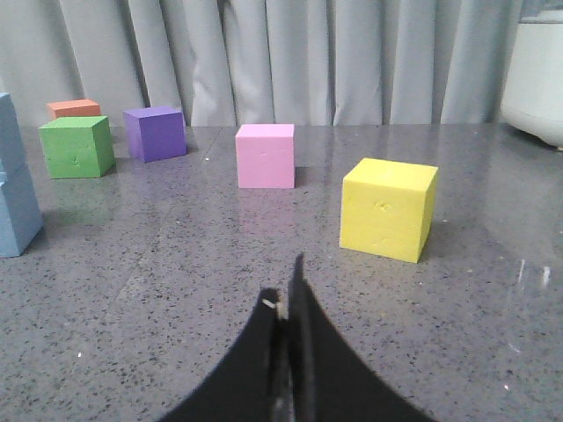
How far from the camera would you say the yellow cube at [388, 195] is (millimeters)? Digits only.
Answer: 320
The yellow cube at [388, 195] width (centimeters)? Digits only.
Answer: 6.8
